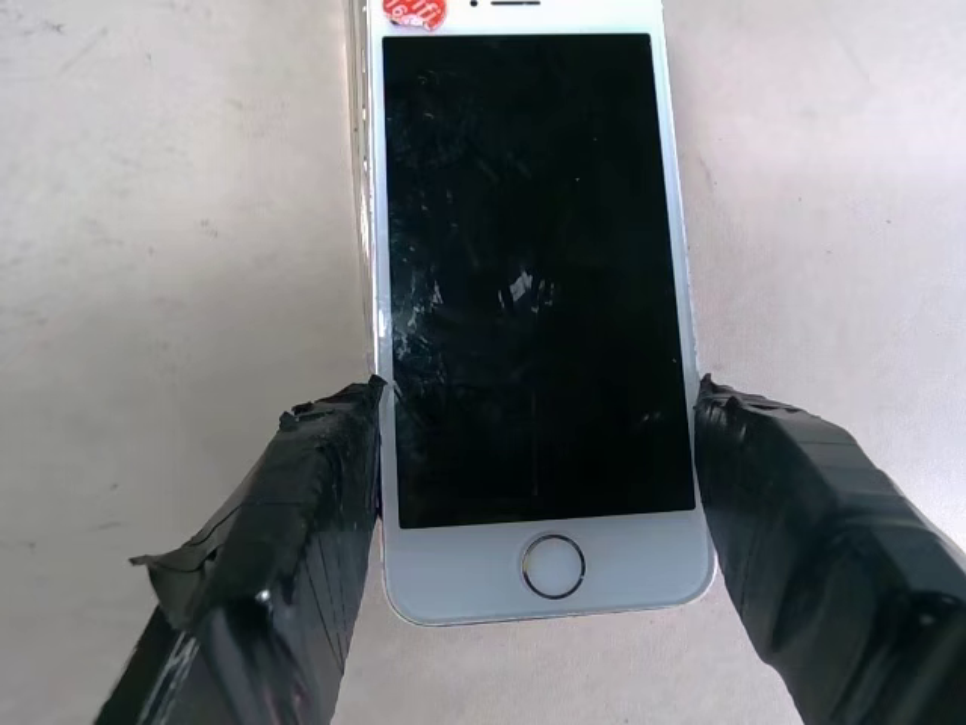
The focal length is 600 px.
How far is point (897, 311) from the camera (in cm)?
12.5
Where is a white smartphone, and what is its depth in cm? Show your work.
Pixel: (532, 320)
Edge pixels: (373, 318), (687, 294)
Span in the image = √((687 − 373)² + (318 − 294)²) = 315 px
Actual span ≈ 5.3 cm
Depth = focal length × actual span ÷ span in the image = 600 × 5.3 ÷ 315 = 10.1 cm
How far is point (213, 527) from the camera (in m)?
0.062
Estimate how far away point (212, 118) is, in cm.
11.1
